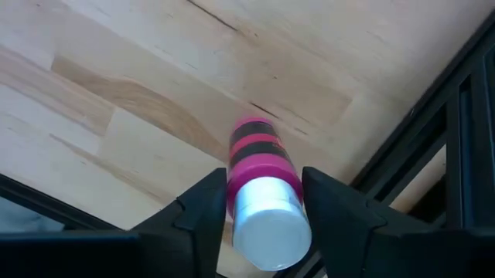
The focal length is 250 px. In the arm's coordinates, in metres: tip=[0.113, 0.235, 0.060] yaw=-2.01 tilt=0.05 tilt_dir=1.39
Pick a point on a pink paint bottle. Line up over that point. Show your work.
Pink paint bottle: pixel (272, 231)
Where the gripper would land: (270, 180)
Gap right in the picture ≈ -0.001 m
Gap up in the picture ≈ 0.000 m
Picture right, in the arm's axes = (cos(yaw), sin(yaw)) = (cos(-2.01), sin(-2.01)) = (-0.425, -0.905)
Picture up, in the arm's axes = (-sin(yaw), cos(yaw)) = (0.905, -0.425)
Move = gap right * picture right + gap up * picture up = -0.001 * (-0.425, -0.905) + 0.000 * (0.905, -0.425) = (0.000, 0.001) m
Goal = tip + move = (0.113, 0.235) + (0.000, 0.001) = (0.113, 0.236) m
Distance to move = sqrt(0.000^2 + 0.001^2) = 0.001 m
Lined up to begin with (within 0.02 m)? 0.001 < 0.02, so yes
